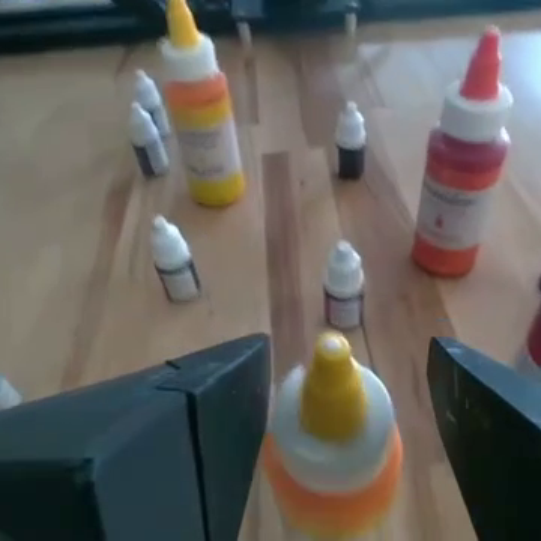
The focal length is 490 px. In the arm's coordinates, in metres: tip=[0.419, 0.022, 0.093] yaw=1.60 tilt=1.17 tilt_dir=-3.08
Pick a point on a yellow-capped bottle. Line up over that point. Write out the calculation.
Yellow-capped bottle: pixel (332, 451)
Where the gripper would land: (361, 523)
Offset right in the image ≈ -0.006 m
Offset up in the image ≈ -0.019 m (measured in the arm's xy plane; from this camera angle, the point appears above the landing spot)
Image right, in the arm's axes = (cos(yaw), sin(yaw)) = (cos(1.60), sin(1.60)) = (-0.029, 1.000)
Image up, in the arm's axes = (-sin(yaw), cos(yaw)) = (-1.000, -0.029)
Move = offset right * image right + offset up * image up = -0.006 * (-0.029, 1.000) + (-0.019) * (-1.000, -0.029) = (0.019, -0.005) m
New position = tip + move = (0.419, 0.022) + (0.019, -0.005) = (0.438, 0.017) m
Length of the move = sqrt(0.019^2 + (-0.005)^2) = 0.01965 m
Lined up before moving (within 0.02 m)? 0.01965 < 0.02, so yes
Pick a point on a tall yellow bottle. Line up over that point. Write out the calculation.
Tall yellow bottle: pixel (196, 90)
Where the gripper would land: (361, 523)
Offset right in the image ≈ -0.072 m
Offset up in the image ≈ 0.185 m
Image right, in the arm's axes = (cos(yaw), sin(yaw)) = (cos(1.60), sin(1.60)) = (-0.029, 1.000)
Image up, in the arm's axes = (-sin(yaw), cos(yaw)) = (-1.000, -0.029)
Move = offset right * image right + offset up * image up = -0.072 * (-0.029, 1.000) + 0.185 * (-1.000, -0.029) = (-0.183, -0.077) m
New position = tip + move = (0.419, 0.022) + (-0.183, -0.077) = (0.236, -0.055) m
Length of the move = sqrt((-0.183)^2 + (-0.077)^2) = 0.199 m
Lined up before moving (within 0.02 m)? 0.199 >= 0.02, so no
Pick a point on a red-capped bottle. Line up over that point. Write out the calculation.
Red-capped bottle: pixel (469, 142)
Where the gripper would land: (361, 523)
Offset right in the image ≈ 0.055 m
Offset up in the image ≈ 0.117 m
Image right, in the arm's axes = (cos(yaw), sin(yaw)) = (cos(1.60), sin(1.60)) = (-0.029, 1.000)
Image up, in the arm's axes = (-sin(yaw), cos(yaw)) = (-1.000, -0.029)
Move = offset right * image right + offset up * image up = 0.055 * (-0.029, 1.000) + 0.117 * (-1.000, -0.029) = (-0.119, 0.052) m
New position = tip + move = (0.419, 0.022) + (-0.119, 0.052) = (0.300, 0.074) m
Length of the move = sqrt((-0.119)^2 + 0.052^2) = 0.130 m
Lined up before moving (within 0.02 m)? 0.130 >= 0.02, so no
